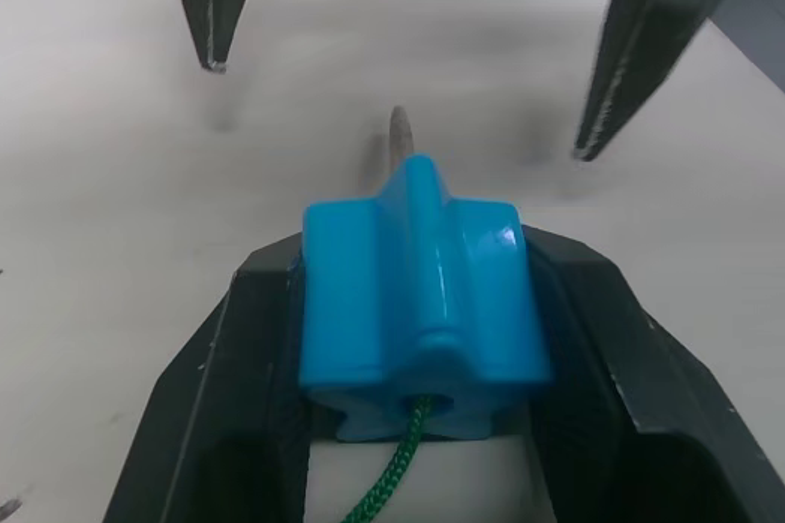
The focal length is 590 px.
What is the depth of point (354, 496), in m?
0.081
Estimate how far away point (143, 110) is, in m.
0.135
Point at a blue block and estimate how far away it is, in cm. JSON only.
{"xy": [421, 292], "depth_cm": 6.8}
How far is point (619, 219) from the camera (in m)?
0.113
